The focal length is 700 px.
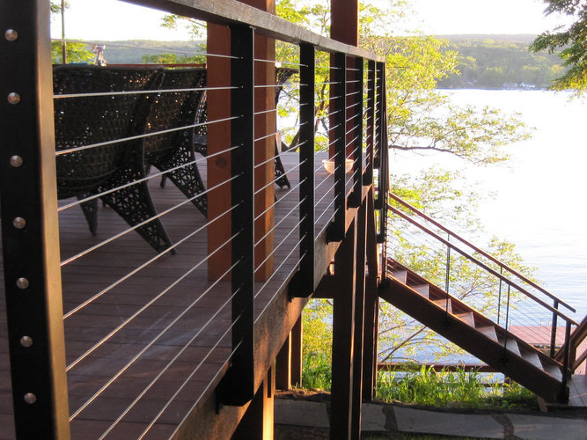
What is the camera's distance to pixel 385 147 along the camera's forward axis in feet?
19.4

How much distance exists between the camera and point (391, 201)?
1355cm

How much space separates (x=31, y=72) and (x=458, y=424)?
6.55 metres

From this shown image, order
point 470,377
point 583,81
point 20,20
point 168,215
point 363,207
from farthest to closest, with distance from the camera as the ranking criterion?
point 583,81 > point 470,377 > point 363,207 > point 168,215 > point 20,20

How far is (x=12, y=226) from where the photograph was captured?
25.3 inches

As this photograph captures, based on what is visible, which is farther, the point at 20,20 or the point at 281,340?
the point at 281,340

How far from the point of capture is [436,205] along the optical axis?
15.2 m

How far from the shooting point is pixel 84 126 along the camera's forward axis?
2470 mm

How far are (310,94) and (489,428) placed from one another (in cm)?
518

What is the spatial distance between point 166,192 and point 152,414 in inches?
125

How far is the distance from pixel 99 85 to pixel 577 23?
359 inches

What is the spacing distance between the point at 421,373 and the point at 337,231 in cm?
561

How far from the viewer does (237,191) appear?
1459mm

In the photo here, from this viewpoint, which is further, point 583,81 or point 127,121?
point 583,81

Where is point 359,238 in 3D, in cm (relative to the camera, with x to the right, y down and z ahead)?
(46, 13, 491)

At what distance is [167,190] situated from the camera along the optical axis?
4.46 meters

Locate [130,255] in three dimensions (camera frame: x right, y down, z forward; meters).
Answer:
(-0.64, 0.14, 2.76)

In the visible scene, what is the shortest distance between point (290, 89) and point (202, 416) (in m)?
14.3

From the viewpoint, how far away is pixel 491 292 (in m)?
14.3

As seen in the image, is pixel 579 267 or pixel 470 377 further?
pixel 579 267

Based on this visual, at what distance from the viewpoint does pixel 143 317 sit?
1915 mm

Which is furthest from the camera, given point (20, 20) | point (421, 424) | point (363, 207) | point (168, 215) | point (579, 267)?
point (579, 267)

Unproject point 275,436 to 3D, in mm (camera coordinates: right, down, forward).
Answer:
(-154, 1902, 6164)
